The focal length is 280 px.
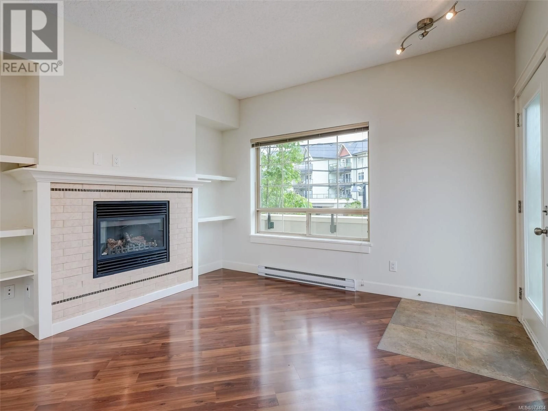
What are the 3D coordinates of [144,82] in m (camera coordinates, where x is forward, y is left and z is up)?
(3.09, 1.45, 1.38)

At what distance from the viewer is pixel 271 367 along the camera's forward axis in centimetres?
187

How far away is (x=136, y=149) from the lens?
3.02m

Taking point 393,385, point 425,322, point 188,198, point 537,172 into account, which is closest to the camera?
point 393,385

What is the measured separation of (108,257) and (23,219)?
0.76 meters

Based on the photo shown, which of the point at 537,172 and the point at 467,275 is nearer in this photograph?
the point at 537,172

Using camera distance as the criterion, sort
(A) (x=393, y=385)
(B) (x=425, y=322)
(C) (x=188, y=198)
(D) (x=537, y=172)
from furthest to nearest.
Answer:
1. (C) (x=188, y=198)
2. (B) (x=425, y=322)
3. (D) (x=537, y=172)
4. (A) (x=393, y=385)

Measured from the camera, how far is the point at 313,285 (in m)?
3.69

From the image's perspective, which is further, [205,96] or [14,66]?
[205,96]

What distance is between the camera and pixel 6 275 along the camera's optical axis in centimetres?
228

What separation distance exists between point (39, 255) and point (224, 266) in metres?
2.64

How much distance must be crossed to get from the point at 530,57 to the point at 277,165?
288 cm

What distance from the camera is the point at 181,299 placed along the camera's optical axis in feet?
10.4

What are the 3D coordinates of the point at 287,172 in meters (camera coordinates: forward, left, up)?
(4.14, -0.20, 0.49)

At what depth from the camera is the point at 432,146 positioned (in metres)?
3.01

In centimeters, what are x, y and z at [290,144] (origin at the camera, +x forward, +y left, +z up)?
(408, -25, 90)

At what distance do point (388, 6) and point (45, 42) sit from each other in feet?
9.69

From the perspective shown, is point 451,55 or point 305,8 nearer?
point 305,8

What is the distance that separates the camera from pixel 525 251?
245 cm

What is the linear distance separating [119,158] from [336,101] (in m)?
2.66

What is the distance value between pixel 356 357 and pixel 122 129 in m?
3.02

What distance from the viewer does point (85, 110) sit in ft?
8.49

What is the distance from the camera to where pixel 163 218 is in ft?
10.7
